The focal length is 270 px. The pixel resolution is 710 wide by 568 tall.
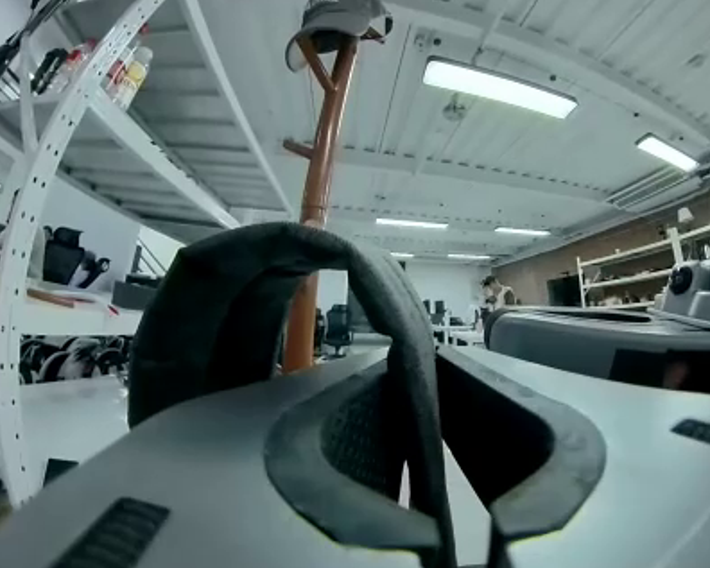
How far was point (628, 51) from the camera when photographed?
0.807 metres

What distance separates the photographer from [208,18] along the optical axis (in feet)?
4.123

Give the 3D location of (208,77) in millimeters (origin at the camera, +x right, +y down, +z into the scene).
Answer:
(-563, -679, 768)

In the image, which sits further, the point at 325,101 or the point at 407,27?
the point at 407,27

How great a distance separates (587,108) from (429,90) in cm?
149.2

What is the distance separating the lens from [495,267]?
190.39 inches

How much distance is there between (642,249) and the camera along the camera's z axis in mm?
2541

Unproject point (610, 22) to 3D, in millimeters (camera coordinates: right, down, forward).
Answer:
(1541, -1607, 687)

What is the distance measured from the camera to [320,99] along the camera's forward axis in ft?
6.653

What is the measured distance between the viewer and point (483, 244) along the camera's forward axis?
14.007ft

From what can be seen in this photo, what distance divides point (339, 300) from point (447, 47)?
449.8 cm

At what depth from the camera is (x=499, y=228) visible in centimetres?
391.9

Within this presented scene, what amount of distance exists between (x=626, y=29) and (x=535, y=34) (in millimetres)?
713

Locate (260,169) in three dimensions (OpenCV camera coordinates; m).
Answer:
(-0.560, -0.626, 1.469)

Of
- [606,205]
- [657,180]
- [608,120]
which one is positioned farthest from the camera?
[606,205]

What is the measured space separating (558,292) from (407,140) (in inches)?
149.51

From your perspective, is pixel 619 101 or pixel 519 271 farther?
pixel 519 271

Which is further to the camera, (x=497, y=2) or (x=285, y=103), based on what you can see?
(x=285, y=103)

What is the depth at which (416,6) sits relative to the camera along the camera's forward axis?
3.140ft

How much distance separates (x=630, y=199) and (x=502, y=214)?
2.094m

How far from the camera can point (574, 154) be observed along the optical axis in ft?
7.158

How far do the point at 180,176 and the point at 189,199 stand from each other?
104 millimetres

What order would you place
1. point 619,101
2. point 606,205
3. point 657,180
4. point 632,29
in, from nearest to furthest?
point 632,29, point 619,101, point 657,180, point 606,205
